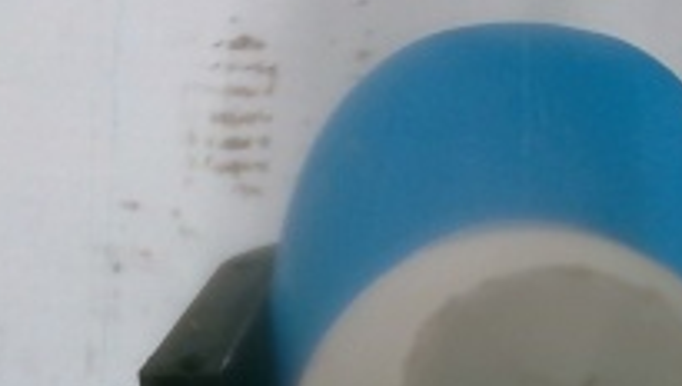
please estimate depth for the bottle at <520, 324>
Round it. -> ~6 cm
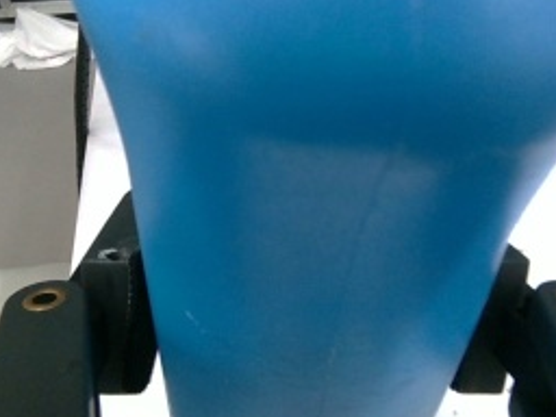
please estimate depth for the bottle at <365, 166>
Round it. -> ~5 cm
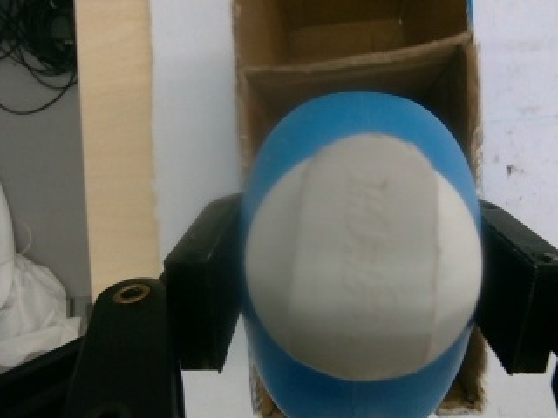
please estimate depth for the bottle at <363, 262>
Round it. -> ~7 cm
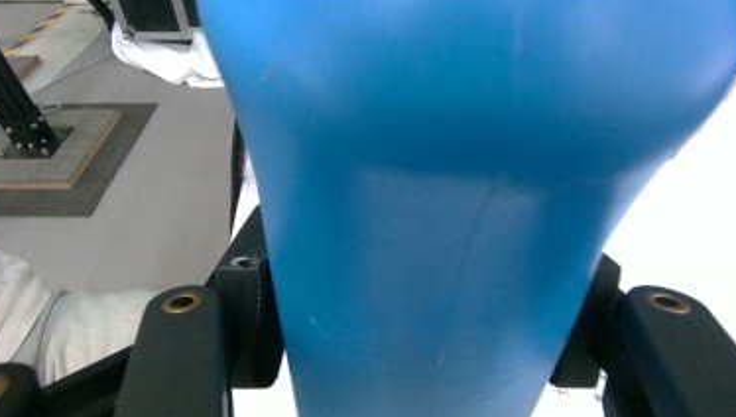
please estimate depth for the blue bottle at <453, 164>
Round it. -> ~4 cm
